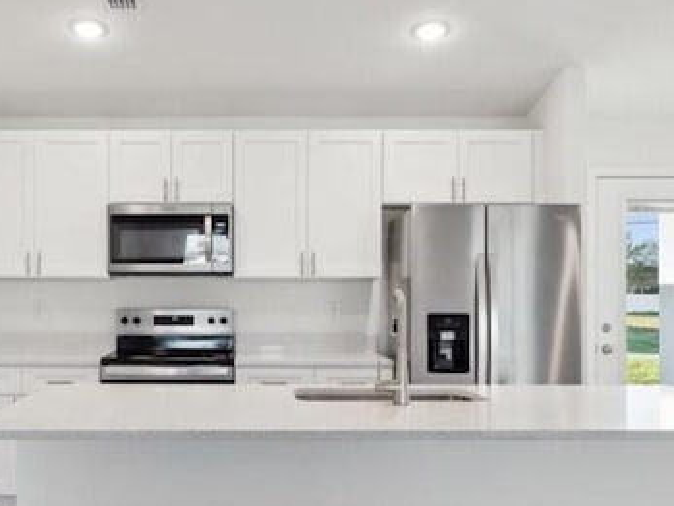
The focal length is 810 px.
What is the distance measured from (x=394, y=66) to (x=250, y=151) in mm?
939

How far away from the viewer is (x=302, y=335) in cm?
506

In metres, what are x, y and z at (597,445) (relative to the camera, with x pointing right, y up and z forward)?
(0.78, -0.58, 2.54)

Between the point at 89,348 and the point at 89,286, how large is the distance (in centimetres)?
39

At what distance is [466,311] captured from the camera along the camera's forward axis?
4272 mm

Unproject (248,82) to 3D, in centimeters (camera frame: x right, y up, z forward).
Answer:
(-52, 98, 469)

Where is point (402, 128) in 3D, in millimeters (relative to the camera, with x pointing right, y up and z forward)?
(392, 766, 5169)

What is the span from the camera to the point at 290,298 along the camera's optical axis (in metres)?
5.07

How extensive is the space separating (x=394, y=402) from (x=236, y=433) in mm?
748

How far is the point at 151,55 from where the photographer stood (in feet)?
14.3

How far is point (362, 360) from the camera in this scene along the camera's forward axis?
14.8ft

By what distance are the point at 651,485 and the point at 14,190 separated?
367 centimetres

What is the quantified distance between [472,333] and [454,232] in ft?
1.72

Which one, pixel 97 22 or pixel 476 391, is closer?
pixel 476 391

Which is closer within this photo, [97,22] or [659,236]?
[97,22]

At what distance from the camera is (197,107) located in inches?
195

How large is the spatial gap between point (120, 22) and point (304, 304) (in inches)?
79.4

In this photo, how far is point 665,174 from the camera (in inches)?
212

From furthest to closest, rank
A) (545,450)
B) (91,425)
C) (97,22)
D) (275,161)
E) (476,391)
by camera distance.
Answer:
(275,161), (97,22), (476,391), (545,450), (91,425)

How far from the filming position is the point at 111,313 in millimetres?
4928

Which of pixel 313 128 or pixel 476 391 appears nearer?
pixel 476 391

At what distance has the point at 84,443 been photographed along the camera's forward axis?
2.38 meters

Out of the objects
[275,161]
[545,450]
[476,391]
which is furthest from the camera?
[275,161]
